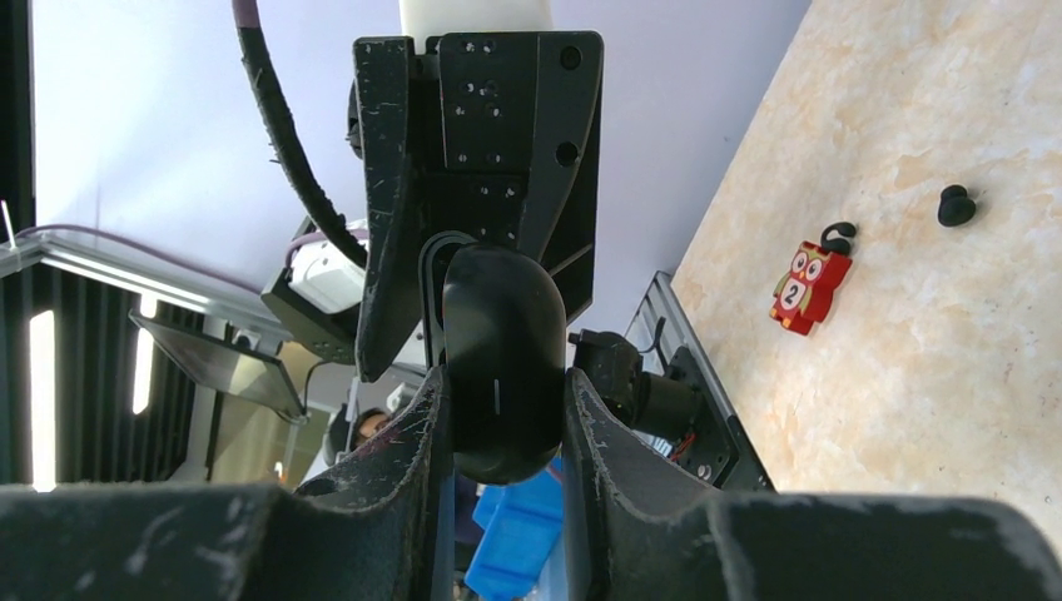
What's the end-to-end length of the owl block? Tell me briefly.
Roughly 68 millimeters at its longest.
Let me know the depth of the owl block. Tell me briefly.
Somewhere near 429 millimeters.
Looking at the picture, what's the actual width of the owl block? Tell me briefly.
Best guess: 44 millimeters.
How far off is the earbud near (957,209) from whoever took this picture? Tell me briefly.
Somewhere near 322 millimeters.
